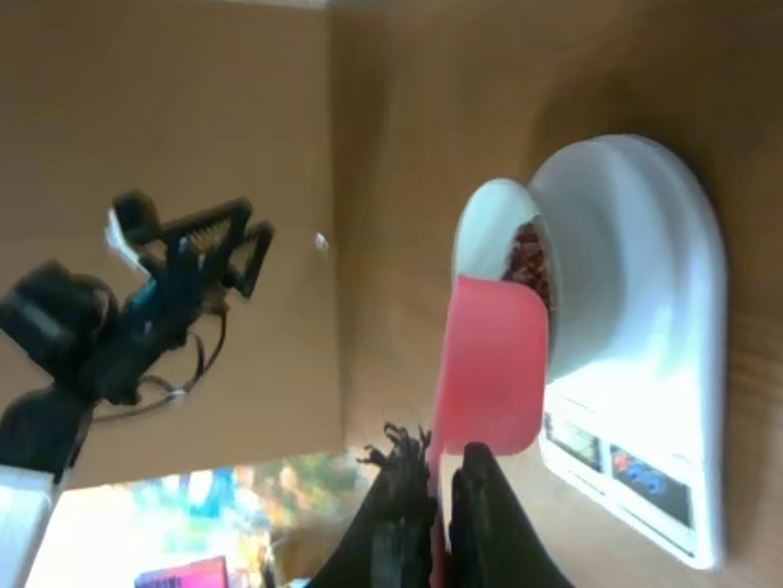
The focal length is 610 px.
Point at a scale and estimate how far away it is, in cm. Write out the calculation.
Position in the image: (614, 204)
Endpoints: (547, 161), (722, 538)
Apparent size = √((722 - 547)² + (538 - 161)²) = 416 px
Actual size ≈ 22.1 cm
Depth = focal length · actual size / apparent size = 610 · 22.1 / 416 = 32.4 cm
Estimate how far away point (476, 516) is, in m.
0.068
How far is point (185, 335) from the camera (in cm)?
55.5
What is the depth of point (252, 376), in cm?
105.9
